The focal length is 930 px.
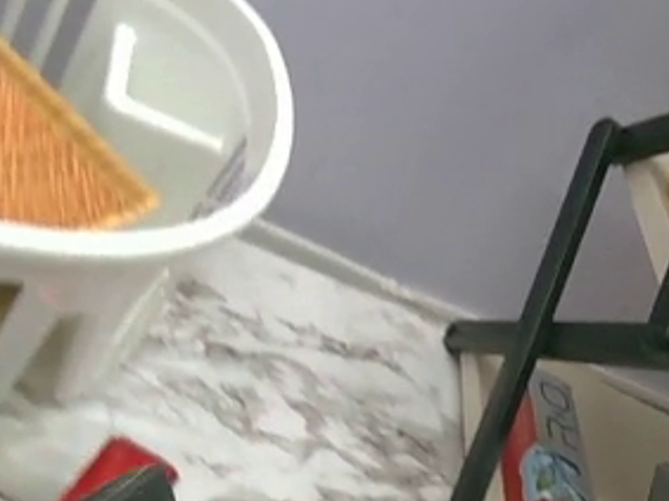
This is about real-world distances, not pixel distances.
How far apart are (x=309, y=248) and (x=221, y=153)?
0.613 feet

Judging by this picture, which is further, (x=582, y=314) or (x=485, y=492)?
(x=582, y=314)

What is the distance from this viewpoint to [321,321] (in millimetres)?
697

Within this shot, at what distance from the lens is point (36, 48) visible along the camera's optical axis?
2.112 ft

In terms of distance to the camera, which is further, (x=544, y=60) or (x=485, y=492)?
(x=544, y=60)

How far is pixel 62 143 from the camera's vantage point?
547mm

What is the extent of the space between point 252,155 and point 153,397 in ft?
0.509

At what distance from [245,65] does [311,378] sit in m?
0.209

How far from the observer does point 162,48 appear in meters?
0.636

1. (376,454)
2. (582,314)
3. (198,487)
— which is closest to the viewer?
(198,487)

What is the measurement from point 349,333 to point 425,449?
108 millimetres

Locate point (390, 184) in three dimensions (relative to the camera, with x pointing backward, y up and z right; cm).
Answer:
(-74.3, 5.1, 4.5)

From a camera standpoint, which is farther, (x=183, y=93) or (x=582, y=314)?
(x=582, y=314)

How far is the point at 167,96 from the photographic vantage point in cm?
63.0

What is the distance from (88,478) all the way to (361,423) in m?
0.238

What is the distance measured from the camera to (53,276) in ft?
1.315

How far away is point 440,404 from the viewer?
2.279 feet

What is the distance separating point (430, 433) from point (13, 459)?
0.966 feet

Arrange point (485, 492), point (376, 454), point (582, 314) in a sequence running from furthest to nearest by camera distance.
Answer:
1. point (582, 314)
2. point (376, 454)
3. point (485, 492)

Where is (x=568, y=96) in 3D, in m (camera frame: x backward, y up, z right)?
(-0.698, 0.114, 0.175)

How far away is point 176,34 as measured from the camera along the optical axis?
24.97 inches

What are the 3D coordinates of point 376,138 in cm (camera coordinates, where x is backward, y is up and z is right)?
(-72.0, 8.3, 3.3)

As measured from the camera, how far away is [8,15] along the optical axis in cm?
63.1
